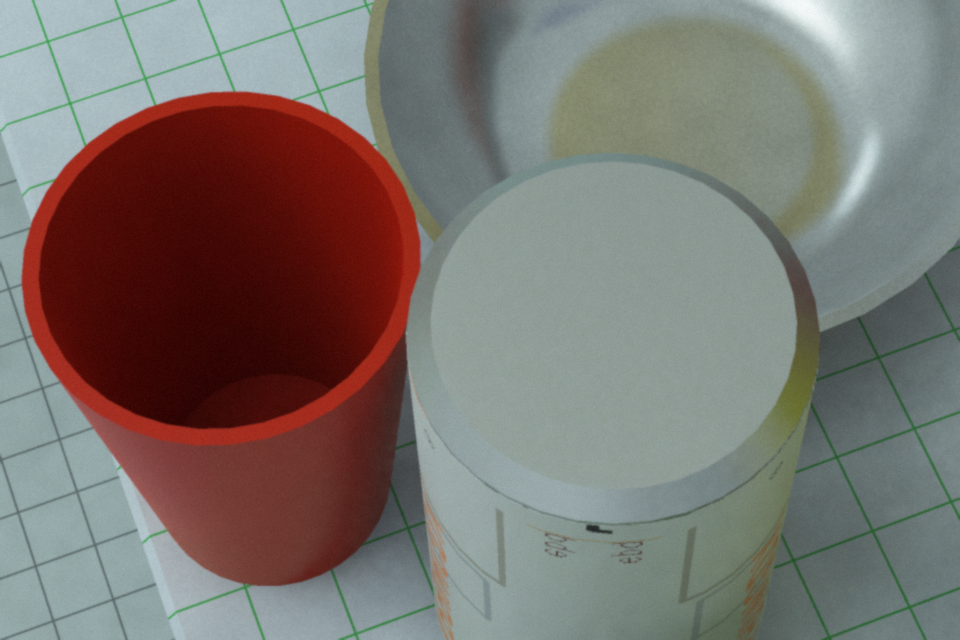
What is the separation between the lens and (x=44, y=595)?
116.4 cm

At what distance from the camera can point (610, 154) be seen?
0.420 m

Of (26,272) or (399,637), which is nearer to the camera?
(26,272)

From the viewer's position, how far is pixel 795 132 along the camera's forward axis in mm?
554

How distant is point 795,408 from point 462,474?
53mm

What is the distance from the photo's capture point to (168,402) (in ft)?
1.694

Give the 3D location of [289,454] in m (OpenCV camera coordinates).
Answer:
(-0.033, 0.023, 0.438)

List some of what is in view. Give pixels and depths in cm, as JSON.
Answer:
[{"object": "can", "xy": [608, 404], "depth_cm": 39.7}]

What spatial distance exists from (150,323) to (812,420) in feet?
0.454

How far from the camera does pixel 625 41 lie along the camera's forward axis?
566 millimetres

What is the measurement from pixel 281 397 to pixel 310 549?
0.045m

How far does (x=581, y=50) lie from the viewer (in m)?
0.565

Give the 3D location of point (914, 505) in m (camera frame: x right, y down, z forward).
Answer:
(0.089, 0.038, 0.519)

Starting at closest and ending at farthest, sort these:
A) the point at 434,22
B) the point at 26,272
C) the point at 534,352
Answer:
the point at 534,352 → the point at 26,272 → the point at 434,22

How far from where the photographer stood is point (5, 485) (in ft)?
3.902

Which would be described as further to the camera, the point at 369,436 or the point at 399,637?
the point at 399,637

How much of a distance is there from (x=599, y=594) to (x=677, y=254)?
5.8 centimetres

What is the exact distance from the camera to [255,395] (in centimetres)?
52.9
